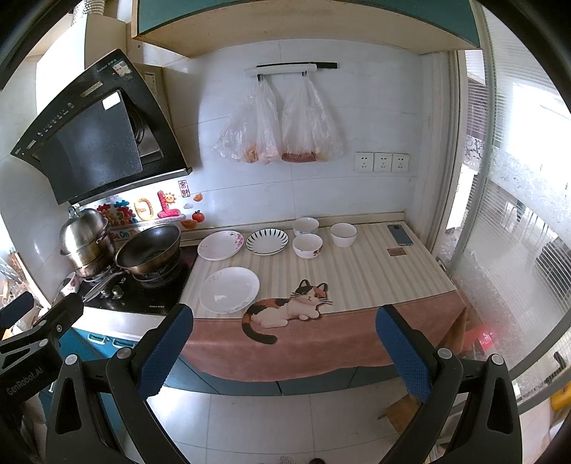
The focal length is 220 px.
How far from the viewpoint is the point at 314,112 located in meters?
0.66

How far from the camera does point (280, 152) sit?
2.308ft

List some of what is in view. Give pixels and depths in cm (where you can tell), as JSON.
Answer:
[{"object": "black wok", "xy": [150, 246], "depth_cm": 82.0}, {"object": "striped counter mat", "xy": [360, 281], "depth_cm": 71.1}, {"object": "flowered plate", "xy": [220, 245], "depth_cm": 94.3}, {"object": "phone", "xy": [400, 234], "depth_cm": 90.8}, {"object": "blue-striped plate", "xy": [267, 241], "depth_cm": 94.5}, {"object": "window", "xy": [517, 213]}]

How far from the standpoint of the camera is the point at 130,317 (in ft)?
2.02

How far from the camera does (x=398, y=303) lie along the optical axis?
617 millimetres

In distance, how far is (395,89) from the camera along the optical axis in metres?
0.64

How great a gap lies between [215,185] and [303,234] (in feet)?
1.39

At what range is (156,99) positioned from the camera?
453mm

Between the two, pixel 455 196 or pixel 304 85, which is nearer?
pixel 304 85

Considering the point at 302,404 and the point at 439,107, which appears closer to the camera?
the point at 439,107

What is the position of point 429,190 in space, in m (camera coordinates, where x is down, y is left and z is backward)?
(-0.232, -0.620, -0.799)

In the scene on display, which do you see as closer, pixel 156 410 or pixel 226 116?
pixel 226 116

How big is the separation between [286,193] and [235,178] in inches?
8.68

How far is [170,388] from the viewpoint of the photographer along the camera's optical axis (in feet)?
3.31

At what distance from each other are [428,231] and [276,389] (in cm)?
106.3

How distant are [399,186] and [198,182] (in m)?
0.89

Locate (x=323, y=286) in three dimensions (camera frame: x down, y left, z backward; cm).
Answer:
(14.4, -11.8, -71.0)

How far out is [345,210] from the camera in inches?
38.14
